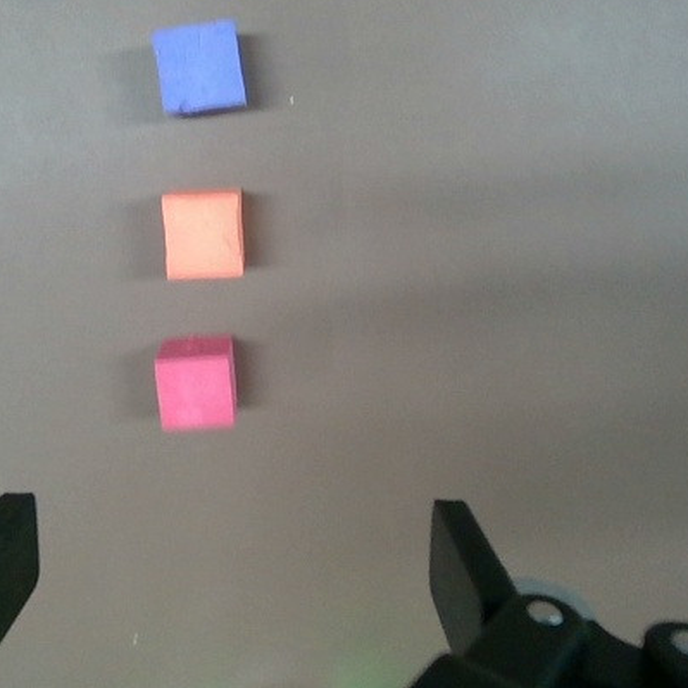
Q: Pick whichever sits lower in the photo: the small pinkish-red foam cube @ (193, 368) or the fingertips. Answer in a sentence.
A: The fingertips are lower in the photo.
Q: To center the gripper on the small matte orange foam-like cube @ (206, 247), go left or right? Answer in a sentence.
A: To line up with the small matte orange foam-like cube @ (206, 247), the gripper must shift left.
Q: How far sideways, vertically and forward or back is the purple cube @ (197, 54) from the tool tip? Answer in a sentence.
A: Getting the fingertips onto the purple cube @ (197, 54) requires moving 4.9 cm to the left, 20.1 cm up and 34.0 cm forward.
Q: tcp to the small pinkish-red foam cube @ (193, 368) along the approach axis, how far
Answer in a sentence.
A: In the pointing direction, the distance still to close between the jaws and the small pinkish-red foam cube @ (193, 368) is 36.9 cm.
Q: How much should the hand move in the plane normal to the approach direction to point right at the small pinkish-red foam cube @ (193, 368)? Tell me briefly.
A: Shift 5.7 cm to the left and 3.7 cm down.
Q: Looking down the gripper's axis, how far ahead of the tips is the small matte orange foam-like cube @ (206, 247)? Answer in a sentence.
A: Along the gripper's pointing direction, the small matte orange foam-like cube @ (206, 247) lies ahead of the fingertips by 35.6 cm.
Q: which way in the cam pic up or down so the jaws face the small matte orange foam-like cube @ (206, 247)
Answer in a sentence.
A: The gripper, to aim squarely at the small matte orange foam-like cube @ (206, 247), must move in the image up.
